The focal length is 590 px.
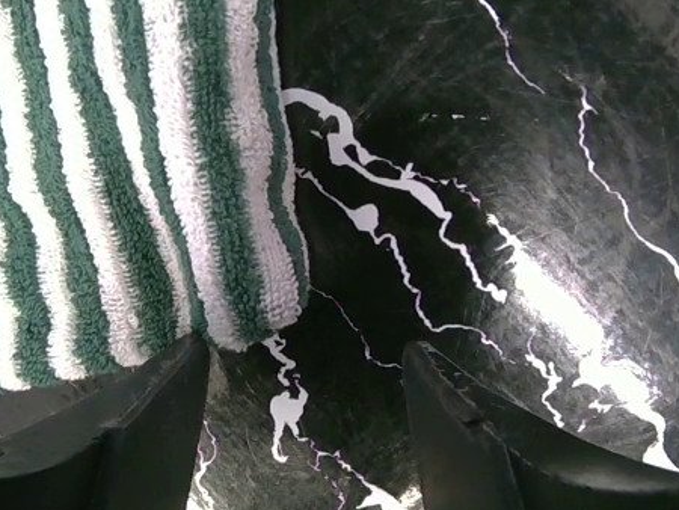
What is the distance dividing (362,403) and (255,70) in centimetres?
8.8

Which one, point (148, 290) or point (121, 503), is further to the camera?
point (148, 290)

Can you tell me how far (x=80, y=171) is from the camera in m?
0.137

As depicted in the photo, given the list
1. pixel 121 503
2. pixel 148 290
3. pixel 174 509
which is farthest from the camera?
pixel 148 290

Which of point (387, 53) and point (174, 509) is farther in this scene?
point (387, 53)

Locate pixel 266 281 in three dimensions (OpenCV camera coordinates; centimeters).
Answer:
(-1.6, 0.6, 12.9)

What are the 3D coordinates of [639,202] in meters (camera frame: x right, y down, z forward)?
(0.071, -0.012, 0.143)

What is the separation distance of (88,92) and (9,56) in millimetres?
22

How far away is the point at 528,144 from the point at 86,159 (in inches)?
4.14

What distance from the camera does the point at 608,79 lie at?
0.140 m

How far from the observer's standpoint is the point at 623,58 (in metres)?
0.140

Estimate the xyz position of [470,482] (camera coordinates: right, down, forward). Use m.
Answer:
(0.020, 0.034, 0.088)

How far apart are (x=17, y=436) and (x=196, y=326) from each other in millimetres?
59

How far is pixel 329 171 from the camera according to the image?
0.496 ft

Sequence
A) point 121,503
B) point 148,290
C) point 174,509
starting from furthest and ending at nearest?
point 148,290
point 174,509
point 121,503

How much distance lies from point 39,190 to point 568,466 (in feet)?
0.418

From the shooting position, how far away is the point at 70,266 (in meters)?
0.139

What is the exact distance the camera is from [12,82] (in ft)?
0.451

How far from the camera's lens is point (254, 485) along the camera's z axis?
0.536 ft

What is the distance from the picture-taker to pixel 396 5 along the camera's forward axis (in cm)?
14.5

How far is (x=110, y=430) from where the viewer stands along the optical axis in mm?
84

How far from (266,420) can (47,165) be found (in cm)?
8.7
